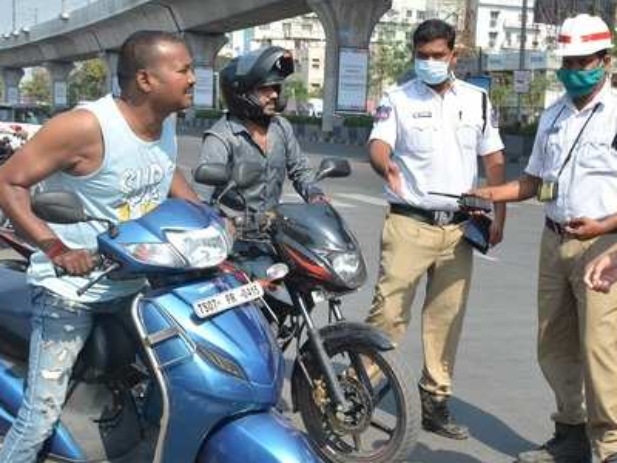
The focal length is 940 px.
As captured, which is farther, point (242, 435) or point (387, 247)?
point (387, 247)

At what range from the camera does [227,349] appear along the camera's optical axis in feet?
9.78

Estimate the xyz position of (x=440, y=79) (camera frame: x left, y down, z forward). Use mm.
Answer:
(-638, -734, 4533)

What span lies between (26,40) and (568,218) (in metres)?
75.8

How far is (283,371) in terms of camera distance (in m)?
3.14

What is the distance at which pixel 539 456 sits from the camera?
4.22m

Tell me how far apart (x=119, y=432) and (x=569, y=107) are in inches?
91.8

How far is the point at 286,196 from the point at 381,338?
11392mm

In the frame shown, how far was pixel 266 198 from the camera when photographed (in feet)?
15.4

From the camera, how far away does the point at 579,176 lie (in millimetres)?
3979

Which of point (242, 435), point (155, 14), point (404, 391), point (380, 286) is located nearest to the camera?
point (242, 435)

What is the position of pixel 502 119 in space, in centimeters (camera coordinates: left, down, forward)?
(-868, -503, 4179)

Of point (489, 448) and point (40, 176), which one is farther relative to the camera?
point (489, 448)

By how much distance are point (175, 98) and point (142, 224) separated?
0.48m

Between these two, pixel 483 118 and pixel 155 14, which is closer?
pixel 483 118

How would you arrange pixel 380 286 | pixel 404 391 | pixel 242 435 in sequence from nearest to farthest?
pixel 242 435
pixel 404 391
pixel 380 286

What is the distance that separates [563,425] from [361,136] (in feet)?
106

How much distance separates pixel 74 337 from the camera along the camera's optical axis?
10.6 feet

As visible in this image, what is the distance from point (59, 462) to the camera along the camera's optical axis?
132 inches

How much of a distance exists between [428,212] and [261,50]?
110cm

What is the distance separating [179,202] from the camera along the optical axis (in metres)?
3.12

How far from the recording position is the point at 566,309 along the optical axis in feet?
13.6

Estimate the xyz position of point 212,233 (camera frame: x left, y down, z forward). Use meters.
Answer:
(0.31, 0.01, 3.07)
